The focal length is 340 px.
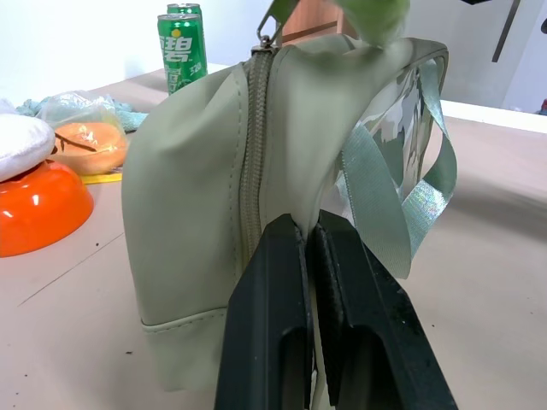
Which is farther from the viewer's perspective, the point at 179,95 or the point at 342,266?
the point at 179,95

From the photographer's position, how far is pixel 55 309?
0.232 m

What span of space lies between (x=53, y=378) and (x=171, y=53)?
0.384 metres

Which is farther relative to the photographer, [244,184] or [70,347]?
[70,347]

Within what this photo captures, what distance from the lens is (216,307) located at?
0.384 ft

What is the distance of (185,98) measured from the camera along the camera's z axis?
10.8 centimetres

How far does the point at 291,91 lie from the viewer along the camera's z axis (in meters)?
0.095

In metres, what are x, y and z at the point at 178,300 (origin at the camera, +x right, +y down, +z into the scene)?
(-0.034, 0.033, 0.117)

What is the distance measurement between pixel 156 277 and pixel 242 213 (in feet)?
0.123

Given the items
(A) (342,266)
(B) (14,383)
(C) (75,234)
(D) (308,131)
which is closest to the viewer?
(A) (342,266)

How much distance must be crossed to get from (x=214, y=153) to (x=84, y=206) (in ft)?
0.875

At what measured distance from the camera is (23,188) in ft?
0.884

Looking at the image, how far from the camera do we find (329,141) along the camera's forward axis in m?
0.089

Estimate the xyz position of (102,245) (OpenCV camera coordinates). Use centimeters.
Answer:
(-14.8, 3.5, 28.8)

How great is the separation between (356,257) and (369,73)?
2.26 inches

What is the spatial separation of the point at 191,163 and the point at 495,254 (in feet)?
0.908

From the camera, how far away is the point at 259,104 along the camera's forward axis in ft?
0.320

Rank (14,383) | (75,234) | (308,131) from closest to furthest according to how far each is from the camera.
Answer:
(308,131) < (14,383) < (75,234)

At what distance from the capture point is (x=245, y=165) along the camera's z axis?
103 millimetres

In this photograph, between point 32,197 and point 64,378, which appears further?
point 32,197

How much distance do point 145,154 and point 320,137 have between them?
0.179ft

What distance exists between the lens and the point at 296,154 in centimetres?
9.4

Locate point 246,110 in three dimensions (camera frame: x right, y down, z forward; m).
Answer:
(-0.008, -0.028, 0.098)
